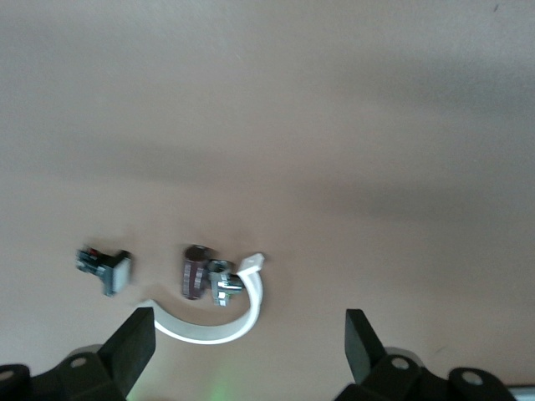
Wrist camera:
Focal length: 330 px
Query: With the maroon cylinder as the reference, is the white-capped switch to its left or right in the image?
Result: left
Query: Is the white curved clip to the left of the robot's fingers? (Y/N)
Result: Y
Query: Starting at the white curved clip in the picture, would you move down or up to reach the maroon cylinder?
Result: up
